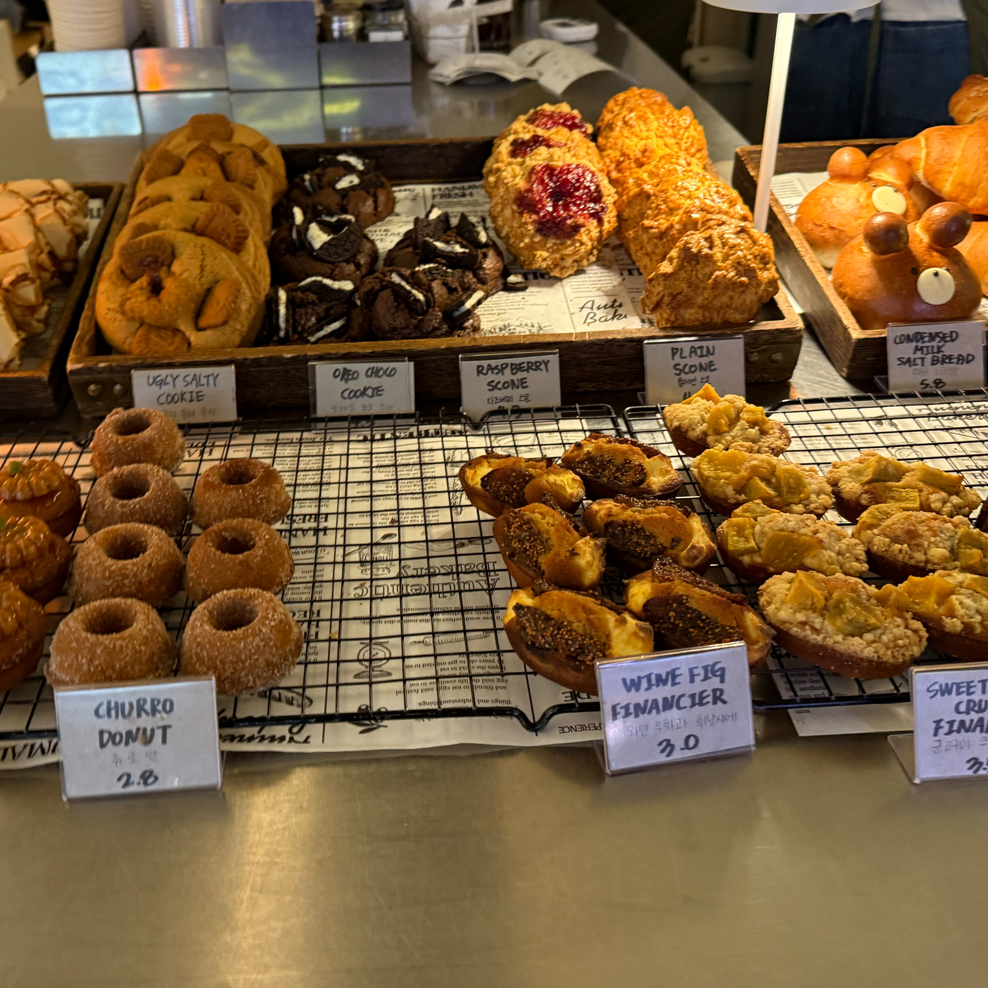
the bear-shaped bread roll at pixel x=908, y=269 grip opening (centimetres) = 10.0
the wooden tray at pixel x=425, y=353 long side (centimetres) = 54.3
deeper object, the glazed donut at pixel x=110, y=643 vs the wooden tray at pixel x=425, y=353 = wooden tray
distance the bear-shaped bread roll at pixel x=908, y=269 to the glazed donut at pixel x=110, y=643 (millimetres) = 664
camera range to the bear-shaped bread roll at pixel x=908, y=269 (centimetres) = 113.3
